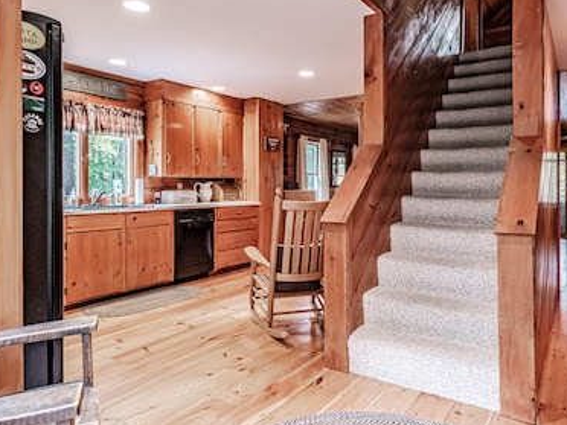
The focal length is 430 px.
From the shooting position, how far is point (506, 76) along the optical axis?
148 inches

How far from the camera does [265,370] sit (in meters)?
2.56

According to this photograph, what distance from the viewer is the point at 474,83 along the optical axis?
3.95m

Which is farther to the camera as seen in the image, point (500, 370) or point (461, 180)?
point (461, 180)

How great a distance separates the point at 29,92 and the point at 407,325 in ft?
7.27

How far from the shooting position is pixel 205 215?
5.17m

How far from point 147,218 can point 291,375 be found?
2663 millimetres

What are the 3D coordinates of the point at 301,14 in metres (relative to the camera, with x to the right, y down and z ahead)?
(0.13, -1.43, 3.00)

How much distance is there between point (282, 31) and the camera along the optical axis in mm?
3359

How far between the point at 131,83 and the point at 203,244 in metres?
2.08

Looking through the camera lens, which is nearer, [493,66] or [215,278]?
[493,66]

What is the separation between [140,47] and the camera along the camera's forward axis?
12.5 feet

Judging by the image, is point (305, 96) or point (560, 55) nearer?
point (560, 55)

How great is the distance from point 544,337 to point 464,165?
1356mm

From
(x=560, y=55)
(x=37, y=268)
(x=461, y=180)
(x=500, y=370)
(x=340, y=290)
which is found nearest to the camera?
(x=37, y=268)

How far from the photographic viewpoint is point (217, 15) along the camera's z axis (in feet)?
9.99

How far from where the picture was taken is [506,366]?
201cm

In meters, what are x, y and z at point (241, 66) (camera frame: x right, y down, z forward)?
(-0.42, -1.52, 4.39)

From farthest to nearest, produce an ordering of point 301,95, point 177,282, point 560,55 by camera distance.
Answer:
point 301,95, point 177,282, point 560,55

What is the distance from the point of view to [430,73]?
3682 millimetres

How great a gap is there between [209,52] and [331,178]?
16.5ft

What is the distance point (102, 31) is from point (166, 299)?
8.01ft

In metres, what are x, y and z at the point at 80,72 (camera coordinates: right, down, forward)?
(-2.12, -1.48, 4.54)
